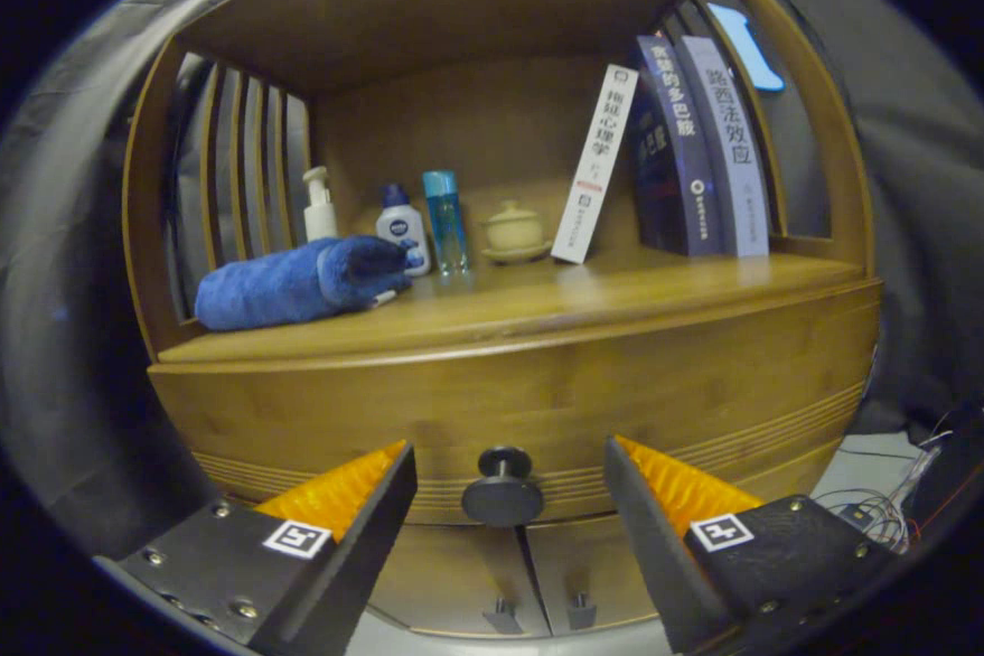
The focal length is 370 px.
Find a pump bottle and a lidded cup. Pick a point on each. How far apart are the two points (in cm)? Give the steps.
Pump bottle: pixel (318, 207), depth ≈ 39.3 cm
Lidded cup: pixel (515, 231), depth ≈ 39.8 cm
Offset in the image plane ≈ 24.8 cm
Depth offset = 39.8 − 39.3 = 0.5 cm
Distance = √(offset in the image plane² + depth offset²) = √(24.8² + 0.5²) = 24.8 cm
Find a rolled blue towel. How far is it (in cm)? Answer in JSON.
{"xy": [297, 282], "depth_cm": 22.0}
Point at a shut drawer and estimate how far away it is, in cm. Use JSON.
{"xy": [571, 395], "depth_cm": 17.1}
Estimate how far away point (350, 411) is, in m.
0.175
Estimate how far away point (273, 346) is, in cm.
18.7
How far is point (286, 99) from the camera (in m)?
0.354
